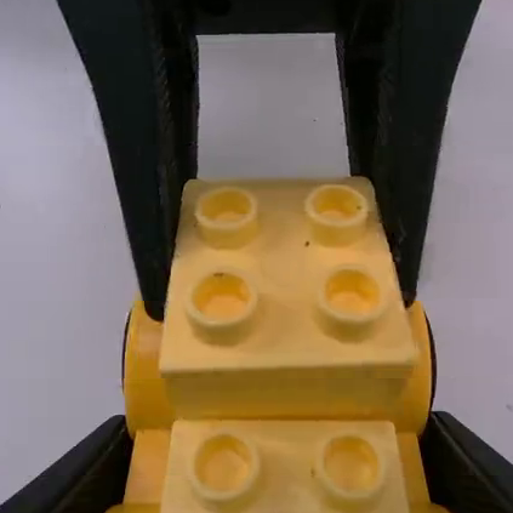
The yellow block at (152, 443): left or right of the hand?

left

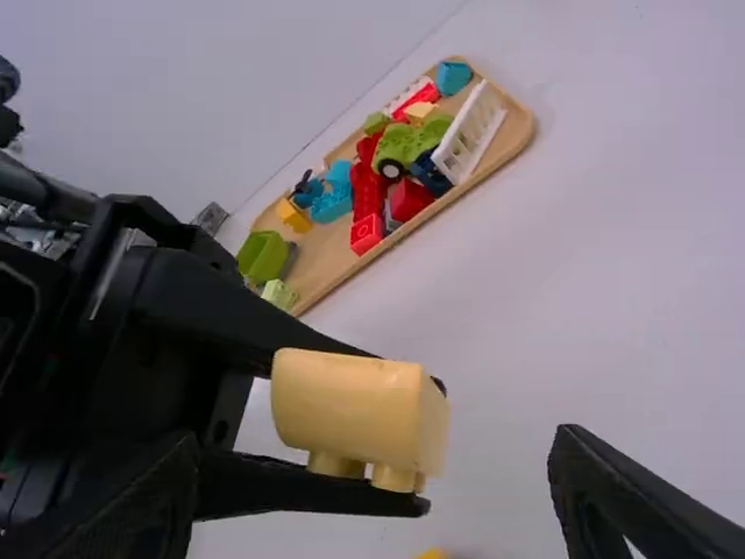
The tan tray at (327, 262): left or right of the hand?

left

